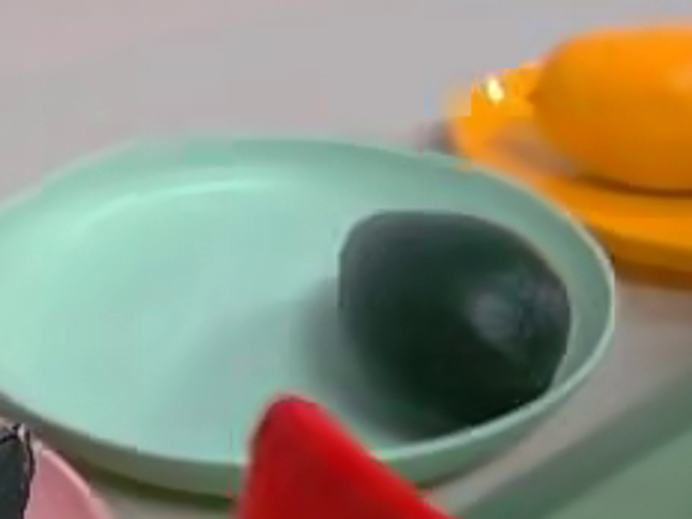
To keep the yellow oval fruit @ (663, 108) in view, which half of the photo should you cover, the left or right? left
Which way in the image would the yellow oval fruit @ (663, 108) need to slide to cover the avocado @ (457, 311), left or right? left
If rows were numbered upward starting from the bottom edge, which of the avocado @ (457, 311) or the yellow oval fruit @ (663, 108) would be in a higher-numbered row? the yellow oval fruit
Pulling the avocado @ (457, 311) toward the side edge of the photo it's closest to: right or left? right
